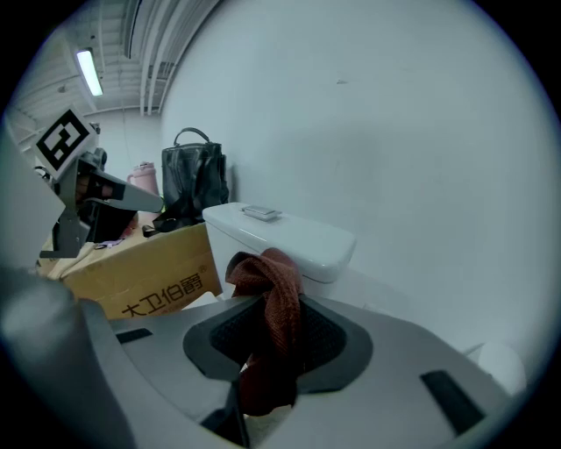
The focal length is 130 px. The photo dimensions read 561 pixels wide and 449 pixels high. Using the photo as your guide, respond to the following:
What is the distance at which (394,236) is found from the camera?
0.237 m

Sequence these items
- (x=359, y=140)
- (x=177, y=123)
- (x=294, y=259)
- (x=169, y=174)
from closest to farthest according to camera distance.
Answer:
(x=294, y=259)
(x=359, y=140)
(x=169, y=174)
(x=177, y=123)

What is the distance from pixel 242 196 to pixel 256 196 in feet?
0.312

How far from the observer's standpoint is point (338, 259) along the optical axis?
5.60 inches

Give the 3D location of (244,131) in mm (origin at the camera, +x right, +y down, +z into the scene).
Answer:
(-139, -373, 439)

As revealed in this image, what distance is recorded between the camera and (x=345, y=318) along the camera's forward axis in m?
0.061

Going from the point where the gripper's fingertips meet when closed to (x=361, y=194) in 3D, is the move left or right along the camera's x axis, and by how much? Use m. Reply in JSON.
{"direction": "right", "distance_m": 0.188}

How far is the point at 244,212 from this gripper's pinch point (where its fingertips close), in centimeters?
19.9

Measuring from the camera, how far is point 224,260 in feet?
1.028

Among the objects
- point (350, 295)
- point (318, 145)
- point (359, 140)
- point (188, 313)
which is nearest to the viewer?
point (188, 313)

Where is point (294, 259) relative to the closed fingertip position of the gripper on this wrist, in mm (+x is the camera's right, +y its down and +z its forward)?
(23, -14, 48)

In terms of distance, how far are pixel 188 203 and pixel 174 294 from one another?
353 millimetres

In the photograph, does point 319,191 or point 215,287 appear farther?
point 215,287

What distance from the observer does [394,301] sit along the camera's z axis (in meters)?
0.254

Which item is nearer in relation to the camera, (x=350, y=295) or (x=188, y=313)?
(x=188, y=313)

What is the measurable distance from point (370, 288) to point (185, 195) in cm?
64.5

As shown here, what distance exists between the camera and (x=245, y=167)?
1.611ft

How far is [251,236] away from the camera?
0.198m

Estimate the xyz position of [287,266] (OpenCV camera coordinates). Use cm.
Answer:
(0.6, 3.4, 11.3)

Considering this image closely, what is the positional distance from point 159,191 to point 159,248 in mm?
275

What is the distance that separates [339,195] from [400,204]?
0.447 ft

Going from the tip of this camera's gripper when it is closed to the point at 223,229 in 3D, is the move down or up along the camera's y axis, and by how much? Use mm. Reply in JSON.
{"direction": "up", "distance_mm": 48}

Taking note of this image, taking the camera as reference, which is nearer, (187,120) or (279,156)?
(279,156)

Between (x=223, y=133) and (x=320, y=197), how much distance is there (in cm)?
56.7

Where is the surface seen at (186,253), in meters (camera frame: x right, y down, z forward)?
(-0.341, 0.097, 0.413)

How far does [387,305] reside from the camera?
26.8 centimetres

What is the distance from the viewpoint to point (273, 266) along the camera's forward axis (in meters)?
0.103
